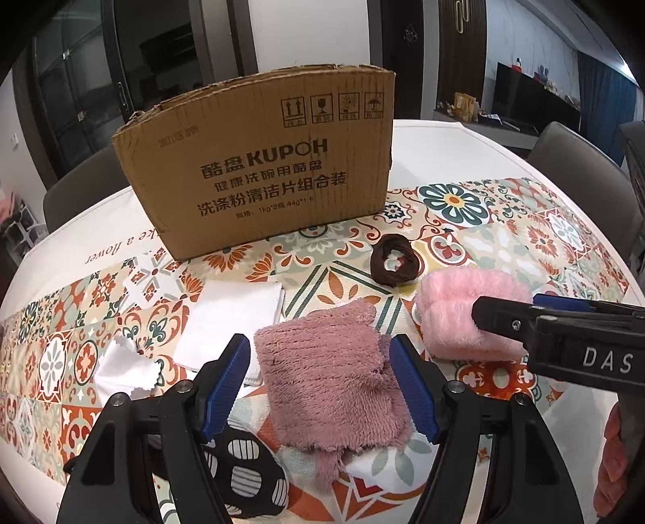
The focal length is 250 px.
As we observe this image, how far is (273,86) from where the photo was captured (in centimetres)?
13.2

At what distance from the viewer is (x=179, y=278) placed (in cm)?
22.0

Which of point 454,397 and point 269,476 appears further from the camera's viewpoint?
point 269,476

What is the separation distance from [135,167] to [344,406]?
0.726 feet

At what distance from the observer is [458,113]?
1689mm

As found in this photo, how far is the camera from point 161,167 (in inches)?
5.97

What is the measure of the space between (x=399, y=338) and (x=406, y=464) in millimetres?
86

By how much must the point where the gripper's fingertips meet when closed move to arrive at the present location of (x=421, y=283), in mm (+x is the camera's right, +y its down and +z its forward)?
(67, -29, 21)

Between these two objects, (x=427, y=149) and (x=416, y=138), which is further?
(x=416, y=138)

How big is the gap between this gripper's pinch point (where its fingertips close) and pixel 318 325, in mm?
11

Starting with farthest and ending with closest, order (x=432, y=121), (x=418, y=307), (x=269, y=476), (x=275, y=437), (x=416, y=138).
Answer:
1. (x=432, y=121)
2. (x=416, y=138)
3. (x=418, y=307)
4. (x=275, y=437)
5. (x=269, y=476)

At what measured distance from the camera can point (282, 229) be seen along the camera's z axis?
238mm

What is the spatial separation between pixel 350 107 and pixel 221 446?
0.773 feet

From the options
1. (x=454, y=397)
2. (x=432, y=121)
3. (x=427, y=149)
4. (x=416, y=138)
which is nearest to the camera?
(x=454, y=397)

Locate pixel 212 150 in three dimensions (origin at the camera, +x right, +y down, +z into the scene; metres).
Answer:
(-0.080, -0.093, 0.157)

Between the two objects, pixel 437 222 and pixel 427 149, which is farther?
pixel 427 149

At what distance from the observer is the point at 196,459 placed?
45 millimetres

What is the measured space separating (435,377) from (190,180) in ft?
0.678

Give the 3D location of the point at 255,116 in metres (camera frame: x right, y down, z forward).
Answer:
(-0.046, -0.112, 0.146)

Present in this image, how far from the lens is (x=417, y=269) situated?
0.191 metres

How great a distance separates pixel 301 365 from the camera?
12.8 cm

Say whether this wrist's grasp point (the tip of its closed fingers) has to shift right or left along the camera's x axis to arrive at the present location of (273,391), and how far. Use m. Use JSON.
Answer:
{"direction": "left", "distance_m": 0.026}

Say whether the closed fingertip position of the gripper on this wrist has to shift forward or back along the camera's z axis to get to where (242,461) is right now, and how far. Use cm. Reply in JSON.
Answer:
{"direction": "back", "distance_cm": 3.8}

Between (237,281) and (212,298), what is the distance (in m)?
0.029

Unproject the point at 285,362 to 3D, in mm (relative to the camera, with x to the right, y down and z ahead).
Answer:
(-19, 48, 130)

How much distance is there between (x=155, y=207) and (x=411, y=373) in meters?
0.221

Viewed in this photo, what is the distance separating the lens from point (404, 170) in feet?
1.056
